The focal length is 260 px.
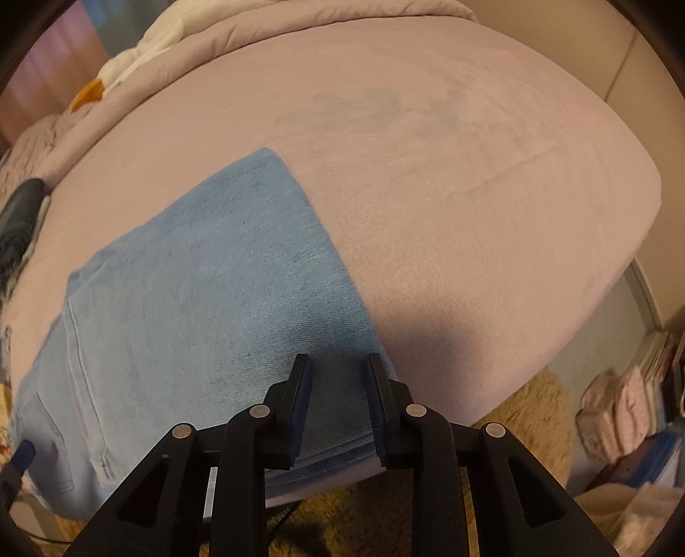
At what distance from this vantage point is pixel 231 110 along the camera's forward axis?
23.2 centimetres

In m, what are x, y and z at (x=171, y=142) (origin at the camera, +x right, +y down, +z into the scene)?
(-0.202, -0.181, 0.230)

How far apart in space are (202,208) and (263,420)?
0.161 metres

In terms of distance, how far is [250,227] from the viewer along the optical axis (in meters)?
0.157

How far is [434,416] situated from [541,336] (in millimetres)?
108

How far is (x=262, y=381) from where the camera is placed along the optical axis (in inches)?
4.91

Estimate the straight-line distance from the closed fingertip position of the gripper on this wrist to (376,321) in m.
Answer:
0.029

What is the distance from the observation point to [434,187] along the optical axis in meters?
0.160

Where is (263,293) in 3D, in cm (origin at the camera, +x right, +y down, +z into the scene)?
(-4.3, 0.0, 14.2)

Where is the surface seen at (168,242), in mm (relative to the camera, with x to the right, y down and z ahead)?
(-126, -38, 161)

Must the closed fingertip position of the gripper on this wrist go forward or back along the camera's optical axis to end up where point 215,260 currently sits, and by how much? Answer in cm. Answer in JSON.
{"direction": "forward", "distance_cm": 2.3}

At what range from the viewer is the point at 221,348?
13.4 centimetres

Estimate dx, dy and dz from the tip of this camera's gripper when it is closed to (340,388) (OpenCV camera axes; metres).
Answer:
(-0.001, 0.008, -0.010)

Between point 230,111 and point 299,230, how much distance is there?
8.49 inches

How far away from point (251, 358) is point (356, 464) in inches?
2.99

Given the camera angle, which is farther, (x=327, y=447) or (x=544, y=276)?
(x=544, y=276)

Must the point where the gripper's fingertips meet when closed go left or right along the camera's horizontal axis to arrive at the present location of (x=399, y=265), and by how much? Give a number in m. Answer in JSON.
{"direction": "right", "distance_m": 0.032}

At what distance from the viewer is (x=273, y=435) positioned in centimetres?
6.9

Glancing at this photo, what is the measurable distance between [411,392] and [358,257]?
79 millimetres

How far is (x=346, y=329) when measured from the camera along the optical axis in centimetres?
13.1

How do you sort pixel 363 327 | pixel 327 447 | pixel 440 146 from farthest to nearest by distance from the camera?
1. pixel 440 146
2. pixel 363 327
3. pixel 327 447

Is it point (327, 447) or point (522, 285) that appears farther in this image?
point (522, 285)

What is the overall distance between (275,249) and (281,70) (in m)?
0.304

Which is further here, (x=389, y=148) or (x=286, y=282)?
(x=389, y=148)

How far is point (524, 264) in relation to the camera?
137 millimetres

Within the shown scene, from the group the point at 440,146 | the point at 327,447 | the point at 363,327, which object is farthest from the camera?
the point at 440,146

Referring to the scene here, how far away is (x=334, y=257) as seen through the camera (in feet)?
0.484
